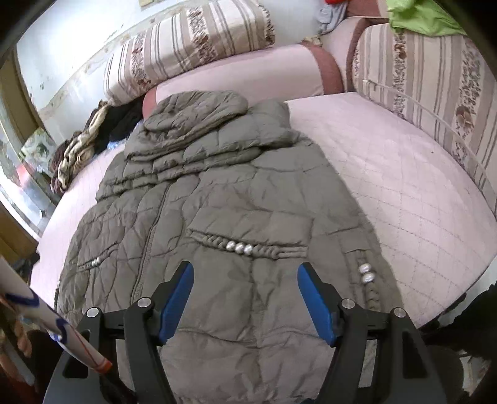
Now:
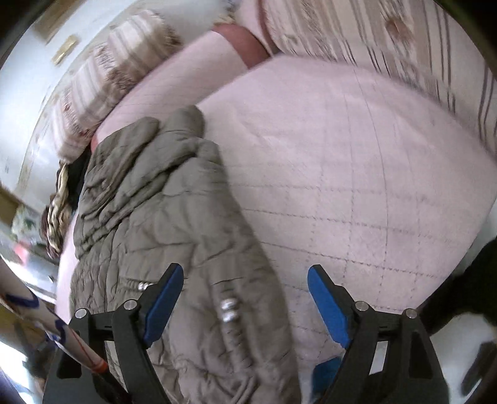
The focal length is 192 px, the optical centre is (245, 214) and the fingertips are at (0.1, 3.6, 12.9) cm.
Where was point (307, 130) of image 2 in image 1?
[388, 166]
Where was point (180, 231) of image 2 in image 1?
[295, 203]
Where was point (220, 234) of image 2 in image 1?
[348, 215]
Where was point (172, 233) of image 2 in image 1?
[282, 202]
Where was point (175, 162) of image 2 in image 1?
[274, 143]
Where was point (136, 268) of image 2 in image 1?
[229, 223]
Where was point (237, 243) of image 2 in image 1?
[364, 225]
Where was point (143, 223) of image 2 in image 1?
[235, 184]
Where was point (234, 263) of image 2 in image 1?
[366, 239]
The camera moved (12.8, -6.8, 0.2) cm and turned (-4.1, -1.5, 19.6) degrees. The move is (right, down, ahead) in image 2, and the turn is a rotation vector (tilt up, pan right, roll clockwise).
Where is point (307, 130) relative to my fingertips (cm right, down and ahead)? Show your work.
In image 1: (388, 166)
Lens distortion: too large to triangulate
Depth by eye ≈ 24.8 cm
Right of the camera ≈ 9.1 cm
Down from the camera ≈ -12.1 cm
From the fingertips = (right, down, depth) - fingertips = (9.1, -12.1, 24.8) - (0.1, 3.6, 12.9) = (9.0, -15.7, 11.9) cm
Between the fingers? no
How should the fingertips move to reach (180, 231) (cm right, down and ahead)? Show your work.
In image 1: (295, 203)
Lens distortion: small
Corrected for the turn = (295, 203) rotated by (4.1, 1.5, -19.6) degrees = (292, 172)
Shift in x = 292 - 180 = 112 px
Pixels from centre = 292 - 245 = 47 px
Depth = (focal length × move right - pixels from centre × move ahead) / shift = (192 × 12.8 - 47 × 0.2) / 112 = (2457.6 - 9.4) / 112 = 2448.2 / 112 = 21.9 cm
Right of the camera ≈ -7.7 cm
Down from the camera ≈ 2.0 cm
From the fingertips = (right, down, depth) - fingertips = (-7.7, 2.0, 21.9) - (0.1, 3.6, 12.9) = (-7.8, -1.6, 9.0) cm
Between the fingers? no
